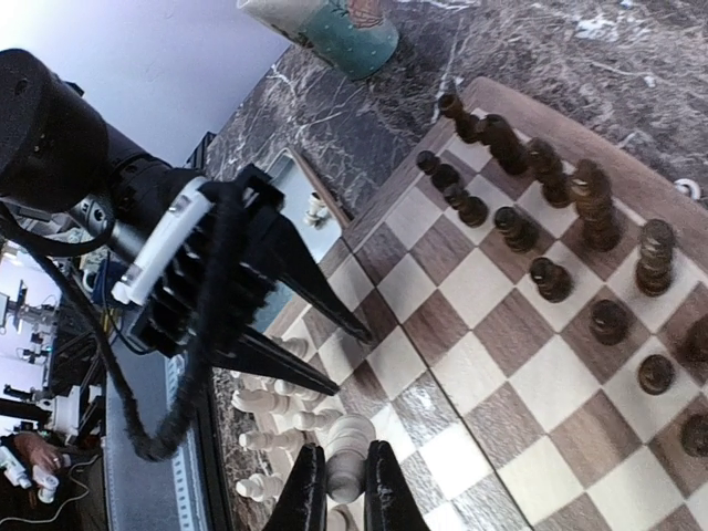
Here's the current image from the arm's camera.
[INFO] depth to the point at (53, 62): 0.442 meters
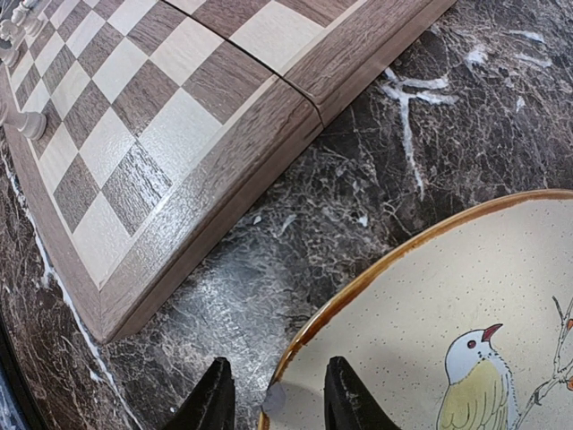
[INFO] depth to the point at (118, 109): 0.128 meters
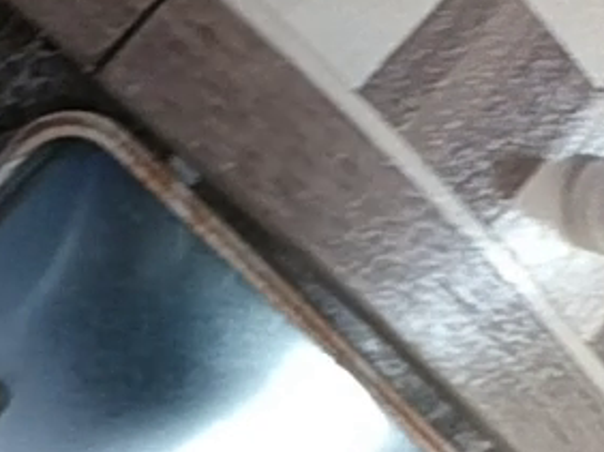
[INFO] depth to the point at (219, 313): 0.132 meters
